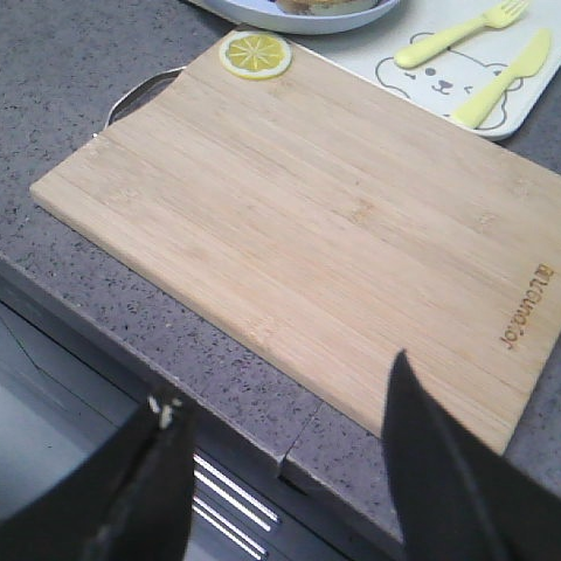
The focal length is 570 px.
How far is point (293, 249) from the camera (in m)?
0.37
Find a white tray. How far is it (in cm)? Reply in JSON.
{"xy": [364, 52], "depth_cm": 50.4}
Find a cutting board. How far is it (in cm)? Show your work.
Location: (345, 230)
Edge pixels: (109, 127), (552, 346)
Apparent size = √((552 − 109)² + (346 − 127)²) = 494 px
True size ≈ 32.6 cm
Distance from the camera = focal length × true size ÷ apparent size = 570 × 32.6 ÷ 494 = 37.6 cm
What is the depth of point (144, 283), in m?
0.37
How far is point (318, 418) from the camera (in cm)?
32.5
